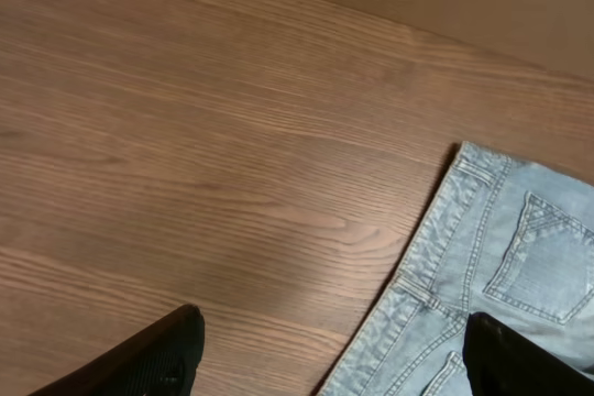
Looking at the image, how far left or right of the fingertips is the back pocket near (x=545, y=282) in inches? A rough figure will do. Format: JSON Use signs: + is right.
Answer: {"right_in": 10}
Looking at the image, how far left or right of the fingertips is the denim shorts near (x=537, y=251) in inches? A rough figure will do. Format: JSON Count right as positive.
Answer: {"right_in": 9}
Along the gripper's axis, how far is the back pocket near (x=545, y=282) ahead of the jaws in inches? A rough figure will do. Format: JSON
Answer: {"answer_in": 10}
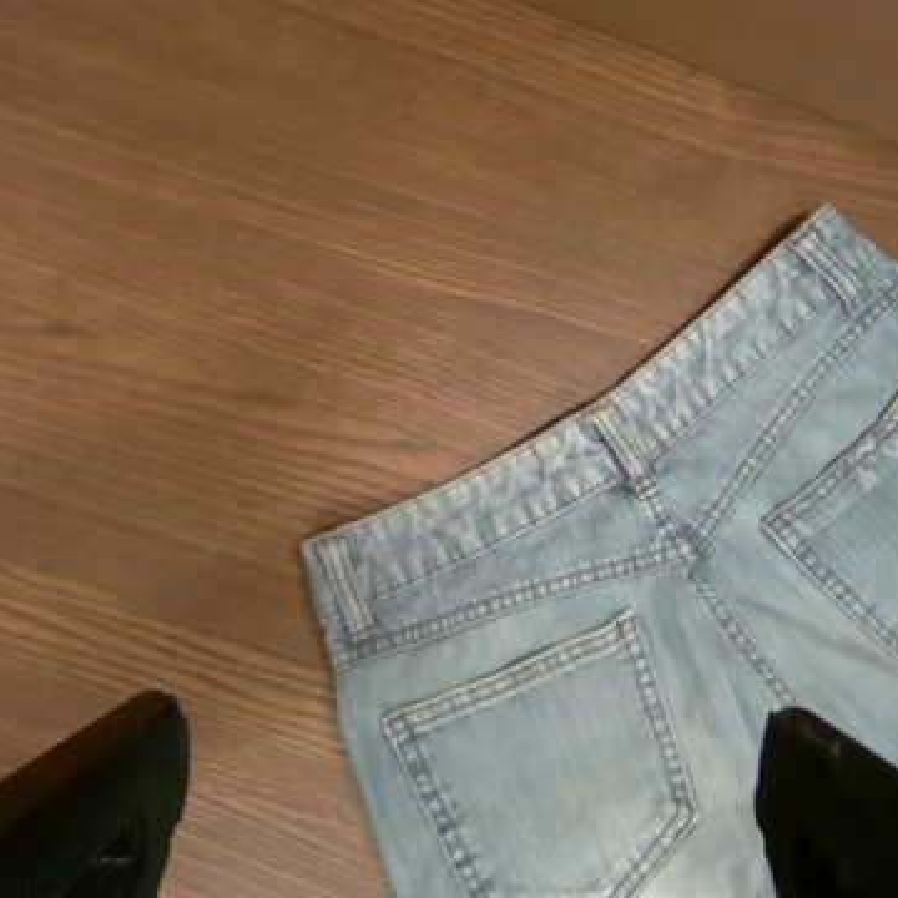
Looking at the image, how far left or right of the fingertips is the denim shorts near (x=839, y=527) in inches? A rough figure will do. Format: JSON Use signs: + is right.
Answer: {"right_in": 8}
Looking at the image, how far left or right of the fingertips is the waistband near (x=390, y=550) in inches? A rough figure will do. Format: JSON Use signs: + is right.
Answer: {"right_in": -2}
Along the gripper's axis, how far is the back pocket near (x=540, y=759) ahead of the jaws in inches? A rough figure will do. Format: JSON
Answer: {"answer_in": 9}
